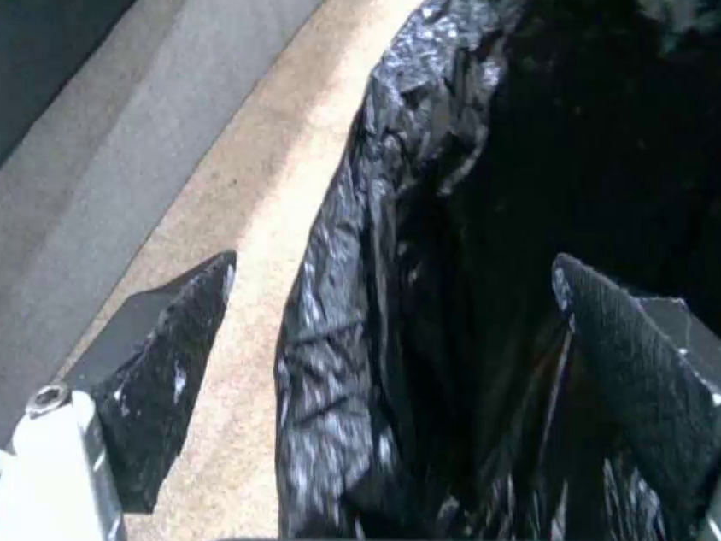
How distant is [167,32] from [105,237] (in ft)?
0.513

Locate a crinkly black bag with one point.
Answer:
(431, 239)

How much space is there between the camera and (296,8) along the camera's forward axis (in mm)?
533

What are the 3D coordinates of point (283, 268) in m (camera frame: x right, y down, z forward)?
(-0.081, -0.002, 0.438)

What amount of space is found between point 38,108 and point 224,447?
0.791ft

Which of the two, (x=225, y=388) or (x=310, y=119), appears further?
(x=310, y=119)

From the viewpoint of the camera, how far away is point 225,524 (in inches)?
13.93

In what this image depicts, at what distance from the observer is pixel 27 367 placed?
378 mm

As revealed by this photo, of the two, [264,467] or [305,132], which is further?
[305,132]

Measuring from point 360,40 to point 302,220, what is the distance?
0.222 metres

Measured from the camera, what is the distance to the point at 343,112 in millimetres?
516

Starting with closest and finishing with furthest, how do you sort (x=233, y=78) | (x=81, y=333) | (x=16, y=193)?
(x=16, y=193) → (x=81, y=333) → (x=233, y=78)

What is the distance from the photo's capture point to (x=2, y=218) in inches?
12.26

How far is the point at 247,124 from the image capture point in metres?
0.515

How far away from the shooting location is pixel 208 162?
49.3 cm

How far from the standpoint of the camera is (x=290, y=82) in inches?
21.20

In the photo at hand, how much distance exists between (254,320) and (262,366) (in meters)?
0.038

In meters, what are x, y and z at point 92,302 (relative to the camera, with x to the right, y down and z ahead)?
(-0.266, 0.024, 0.415)
